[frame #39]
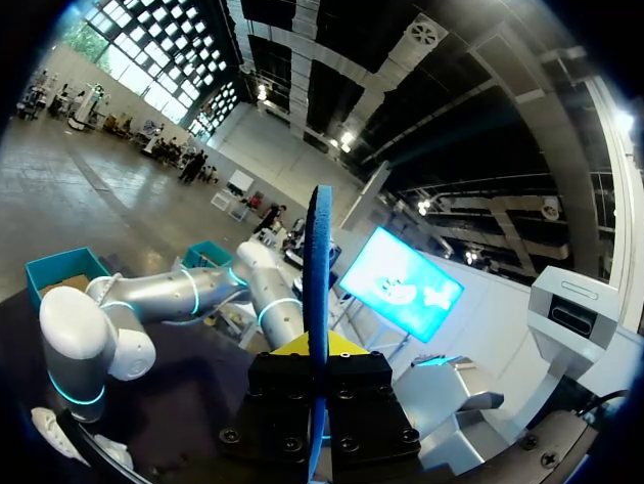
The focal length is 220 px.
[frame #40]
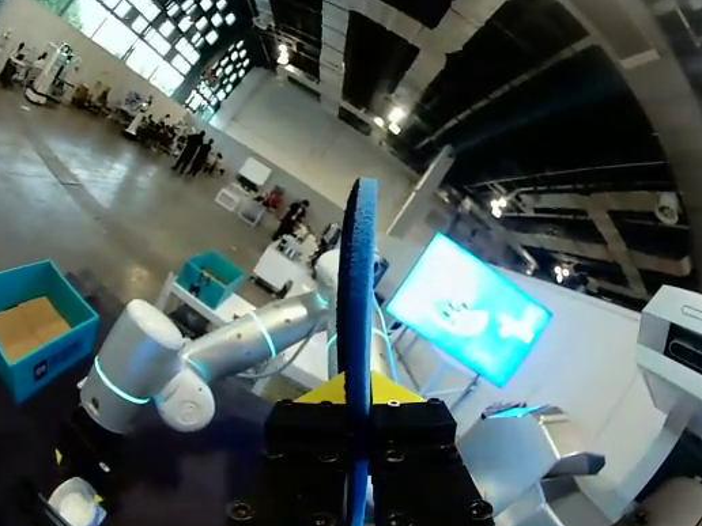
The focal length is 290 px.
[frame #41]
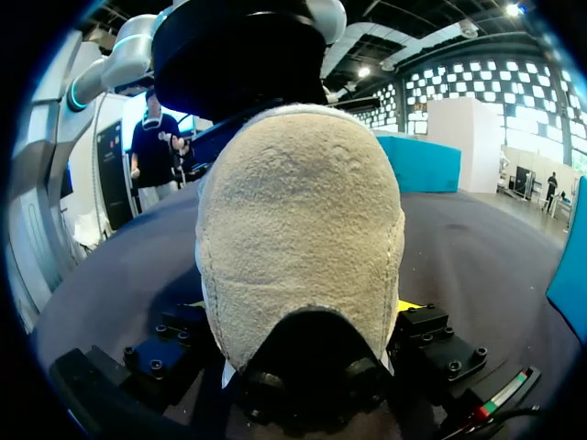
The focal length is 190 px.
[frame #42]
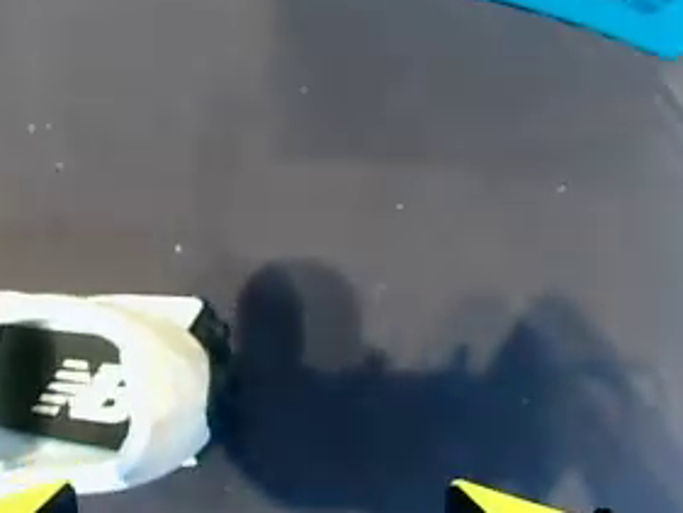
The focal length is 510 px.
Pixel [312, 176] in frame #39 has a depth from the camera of 27.6 ft.
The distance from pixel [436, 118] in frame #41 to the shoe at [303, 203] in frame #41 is 19.6 ft.
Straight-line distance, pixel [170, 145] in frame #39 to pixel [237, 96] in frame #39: 13.5 ft.
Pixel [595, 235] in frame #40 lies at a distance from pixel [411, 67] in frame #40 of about 20.6 ft.
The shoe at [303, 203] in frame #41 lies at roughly 0.2 ft from the camera.
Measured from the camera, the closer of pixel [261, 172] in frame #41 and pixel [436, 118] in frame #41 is pixel [261, 172] in frame #41.
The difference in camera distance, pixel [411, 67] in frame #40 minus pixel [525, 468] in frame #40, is 17.0 ft.
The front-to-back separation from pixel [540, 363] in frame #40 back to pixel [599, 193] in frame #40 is 6.7 ft.
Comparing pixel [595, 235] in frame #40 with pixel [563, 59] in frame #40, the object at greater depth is pixel [595, 235] in frame #40.
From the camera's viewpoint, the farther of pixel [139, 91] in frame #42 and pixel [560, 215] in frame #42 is pixel [560, 215] in frame #42.
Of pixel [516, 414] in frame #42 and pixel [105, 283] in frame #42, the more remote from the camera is pixel [516, 414] in frame #42.
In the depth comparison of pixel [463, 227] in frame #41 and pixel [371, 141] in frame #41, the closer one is pixel [371, 141] in frame #41.
